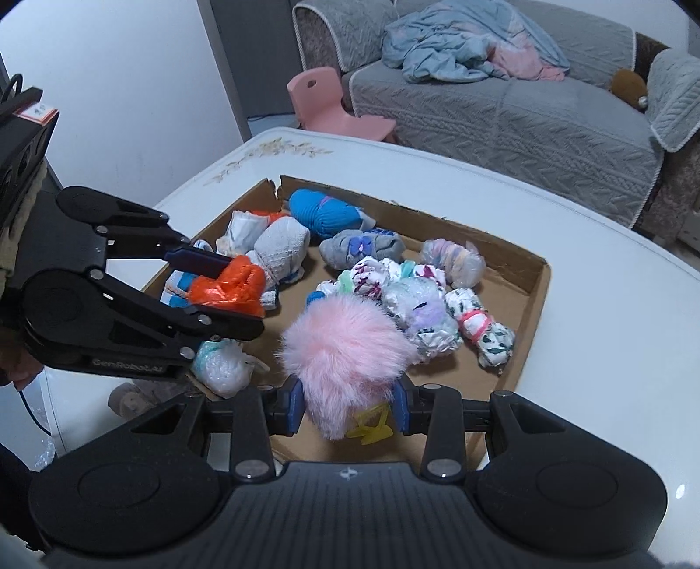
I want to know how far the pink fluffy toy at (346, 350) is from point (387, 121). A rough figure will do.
105 cm

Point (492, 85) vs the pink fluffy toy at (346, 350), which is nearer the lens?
The pink fluffy toy at (346, 350)

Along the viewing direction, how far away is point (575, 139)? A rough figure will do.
65 cm

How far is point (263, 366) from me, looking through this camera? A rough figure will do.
23 cm

